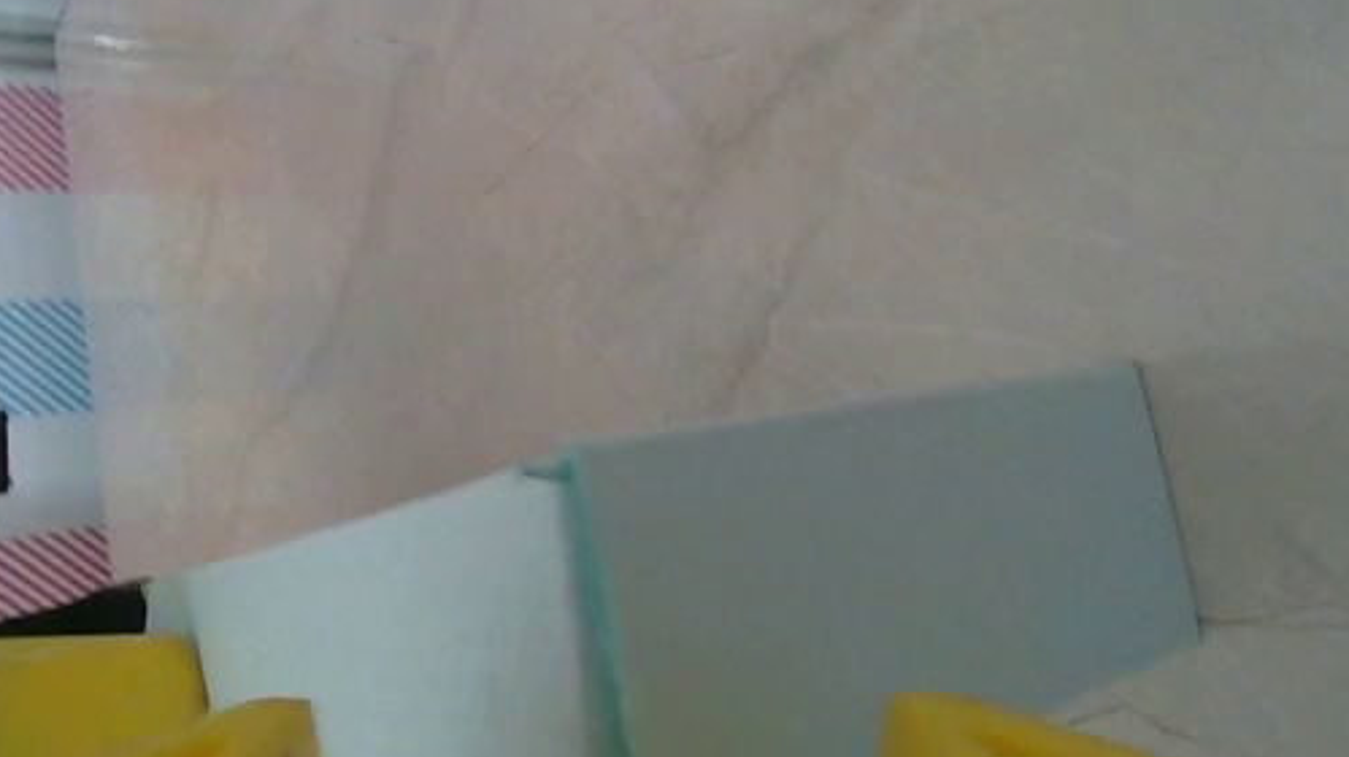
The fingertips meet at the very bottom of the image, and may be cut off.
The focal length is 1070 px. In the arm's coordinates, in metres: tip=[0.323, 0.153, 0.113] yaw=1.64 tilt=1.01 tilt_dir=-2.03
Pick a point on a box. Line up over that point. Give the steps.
Box: pixel (863, 590)
Spot straight below the gripper: (666, 729)
Gap right in the image ≈ 0.001 m
Gap up in the image ≈ 0.009 m
Image right, in the arm's axes = (cos(yaw), sin(yaw)) = (cos(1.64), sin(1.64)) = (-0.069, 0.998)
Image up, in the arm's axes = (-sin(yaw), cos(yaw)) = (-0.998, -0.069)
Move = gap right · image right + gap up · image up = 0.001 · (-0.069, 0.998) + 0.009 · (-0.998, -0.069) = (-0.009, 0.000) m
Target = tip + move = (0.323, 0.153) + (-0.009, 0.000) = (0.314, 0.153) m
Length of the move = √((-0.009)² + 0.000²) = 0.009 m
Lined up before moving (within 0.02 m)? 0.009 < 0.02, so yes
